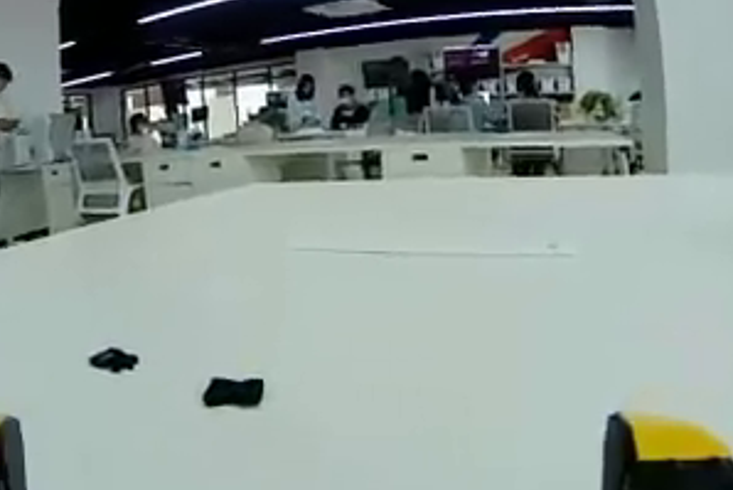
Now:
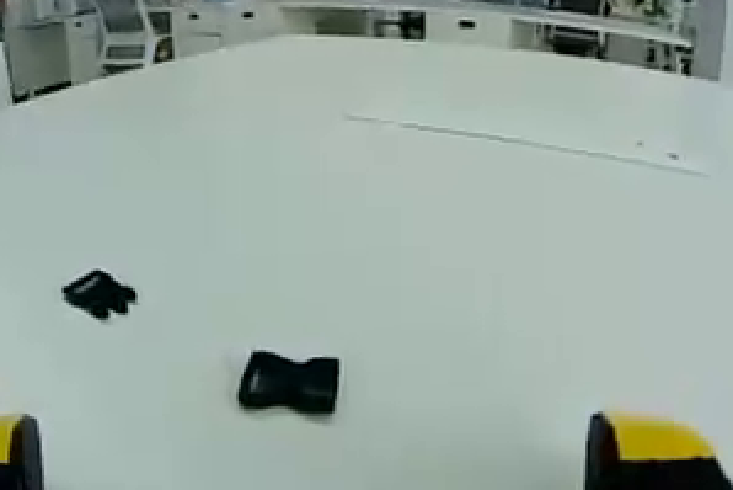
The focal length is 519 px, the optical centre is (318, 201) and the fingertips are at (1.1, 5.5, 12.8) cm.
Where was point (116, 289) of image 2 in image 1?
[125, 357]
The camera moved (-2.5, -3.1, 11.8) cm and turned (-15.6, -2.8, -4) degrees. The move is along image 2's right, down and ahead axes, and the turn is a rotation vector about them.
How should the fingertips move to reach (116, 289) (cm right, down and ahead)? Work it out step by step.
Match in image 1: (125, 357)
Lens distortion: too large to triangulate
Depth ~ 19.9 cm
Right of the camera ~ -8.2 cm
Down from the camera ~ 3.6 cm
Offset = (right, down, depth) - fingertips = (-8.2, 3.6, 19.9) - (1.1, 5.5, 12.8) = (-9.3, -1.9, 7.1) cm
If I closed now, would that point be between the fingertips? no
